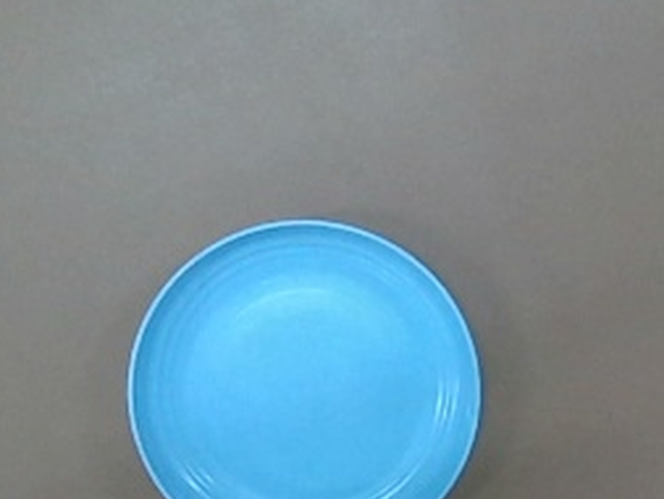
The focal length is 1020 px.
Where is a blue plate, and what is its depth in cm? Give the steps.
Pixel: (308, 392)
Edge pixels: (127, 392), (481, 392)
Size in the image = 481 − 127 = 354 px
Physical size ≈ 19.9 cm
Depth = focal length × physical size ÷ size in the image = 1020 × 19.9 ÷ 354 = 57.3 cm
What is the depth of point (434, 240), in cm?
58.5
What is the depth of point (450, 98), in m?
0.569
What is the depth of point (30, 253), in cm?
56.9
